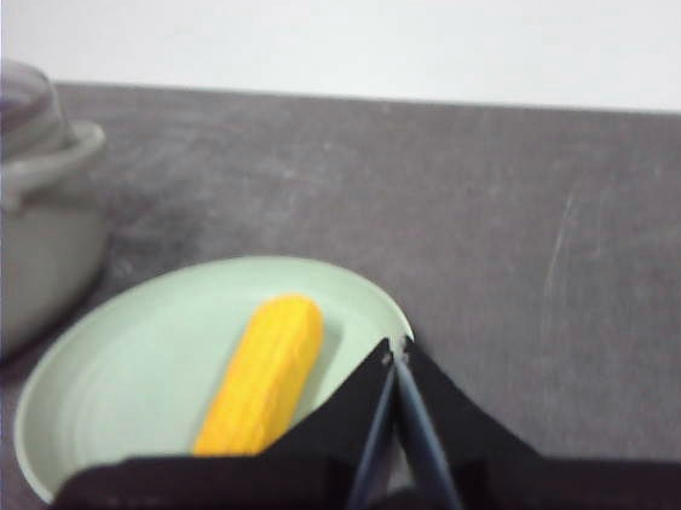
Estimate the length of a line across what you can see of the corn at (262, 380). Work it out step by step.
True span ≈ 3.9 cm
Opposite edges: (229, 366), (299, 396)
Apparent span = √((299 - 229)² + (396 - 366)²) = 76 px
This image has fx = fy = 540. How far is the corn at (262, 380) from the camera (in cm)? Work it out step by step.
Depth = focal length × true span / apparent span = 540 × 3.9 / 76 = 27.7 cm
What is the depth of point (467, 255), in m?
0.43
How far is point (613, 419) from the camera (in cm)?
29.2
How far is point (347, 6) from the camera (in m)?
0.74
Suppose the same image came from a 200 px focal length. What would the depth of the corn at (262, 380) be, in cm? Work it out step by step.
Depth = focal length × true span / apparent span = 200 × 3.9 / 76 = 10.3 cm
